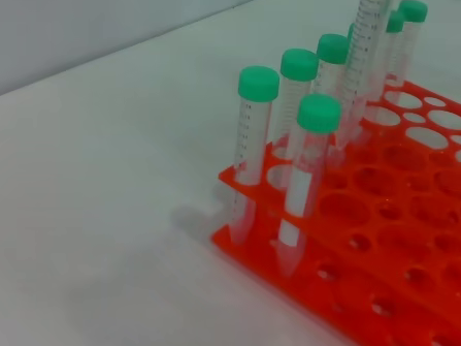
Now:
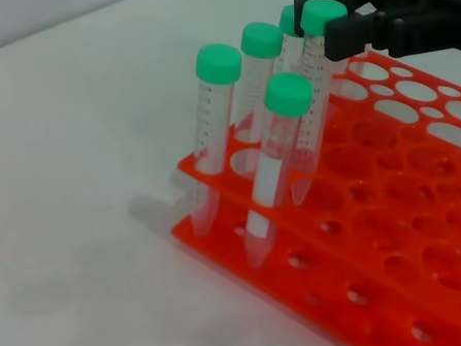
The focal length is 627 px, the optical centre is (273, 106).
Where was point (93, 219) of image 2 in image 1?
[139, 225]
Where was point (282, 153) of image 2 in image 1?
[312, 167]
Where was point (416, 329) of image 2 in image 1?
[436, 343]
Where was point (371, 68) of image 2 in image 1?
[406, 98]
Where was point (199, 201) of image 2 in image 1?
[236, 211]
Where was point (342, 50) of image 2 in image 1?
moved
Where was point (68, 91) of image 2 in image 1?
[120, 109]
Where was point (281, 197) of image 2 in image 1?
[310, 209]
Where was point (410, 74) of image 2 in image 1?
[444, 104]
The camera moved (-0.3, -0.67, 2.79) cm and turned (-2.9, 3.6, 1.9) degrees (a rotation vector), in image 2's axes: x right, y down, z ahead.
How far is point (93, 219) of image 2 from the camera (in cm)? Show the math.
Same point in image 1: (139, 225)
Lens distortion: small
Corrected for the turn = (139, 225) rotated by (2.9, -3.6, -1.9) degrees = (102, 199)
Parallax in y = 199 - 219 = -20 px
Pixels from centre = 199 - 106 = 93 px
Depth = (focal length * move down - pixels from centre * move ahead) / parallax = (627 * (-0.67) - 93 * 2.79) / (-20) = (-420.09 - 259.47) / (-20) = -679.56 / (-20) = 34.0 cm
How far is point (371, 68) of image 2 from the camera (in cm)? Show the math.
Same point in image 1: (406, 98)
Lens distortion: small
Corrected for the turn = (406, 98) rotated by (2.9, -3.6, -1.9) degrees = (365, 63)
Parallax in x = 365 - 371 = -6 px, too small to triangulate
Estimated depth: about 47.9 cm
